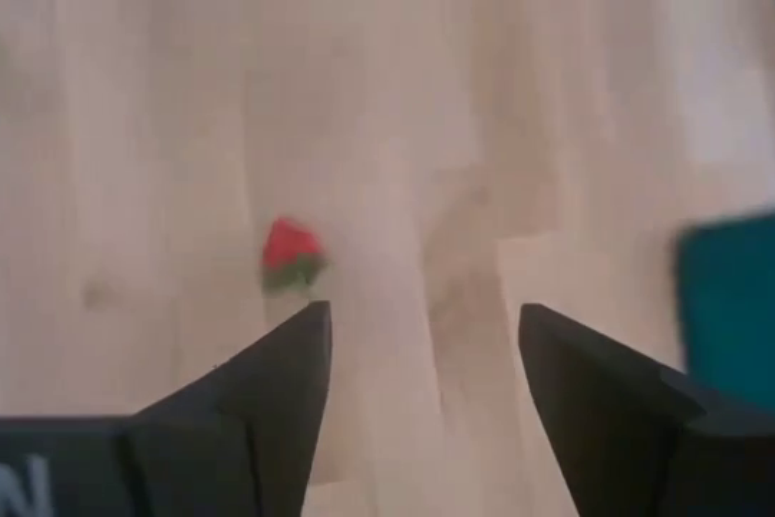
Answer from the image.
Input: From the camera's perspective, should a hand pushing the flat dark green rectangle near (759, 293) sideways toward the gripper start on its right or left side?
Output: right
Input: If the robot was trying to centre the flat dark green rectangle near (759, 293), did its aim overshoot to the left?
Output: yes
